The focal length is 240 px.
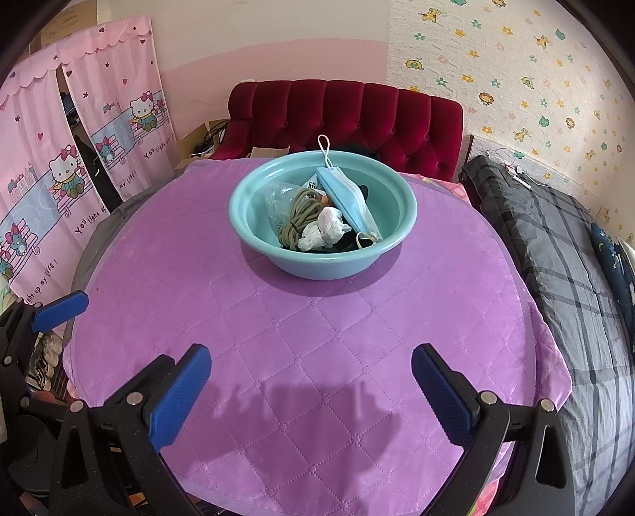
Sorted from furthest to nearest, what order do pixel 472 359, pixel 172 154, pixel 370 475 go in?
pixel 172 154, pixel 472 359, pixel 370 475

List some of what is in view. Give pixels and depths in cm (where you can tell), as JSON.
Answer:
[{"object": "basin", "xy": [318, 266]}, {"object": "red tufted headboard", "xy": [345, 111], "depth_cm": 97.1}, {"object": "mask", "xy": [345, 199], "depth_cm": 33.1}]

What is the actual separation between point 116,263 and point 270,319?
36.0 centimetres

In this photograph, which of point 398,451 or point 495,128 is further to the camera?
point 495,128

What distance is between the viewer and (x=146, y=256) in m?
0.387

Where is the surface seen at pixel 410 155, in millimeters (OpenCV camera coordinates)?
(479, -601, 1036)

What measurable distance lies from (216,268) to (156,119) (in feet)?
4.820

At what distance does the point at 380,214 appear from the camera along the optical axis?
0.386m

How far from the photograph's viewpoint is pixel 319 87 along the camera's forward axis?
93.1 cm

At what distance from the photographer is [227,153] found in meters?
1.040

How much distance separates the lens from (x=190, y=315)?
319 mm

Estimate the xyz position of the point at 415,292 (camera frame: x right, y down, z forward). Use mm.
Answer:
(146, 23, 329)

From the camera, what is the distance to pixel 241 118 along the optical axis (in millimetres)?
1061

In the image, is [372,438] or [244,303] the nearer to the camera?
[372,438]

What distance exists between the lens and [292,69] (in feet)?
3.082

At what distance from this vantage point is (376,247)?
25.8 centimetres

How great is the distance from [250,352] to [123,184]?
1341 mm

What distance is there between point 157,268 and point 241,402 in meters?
0.279
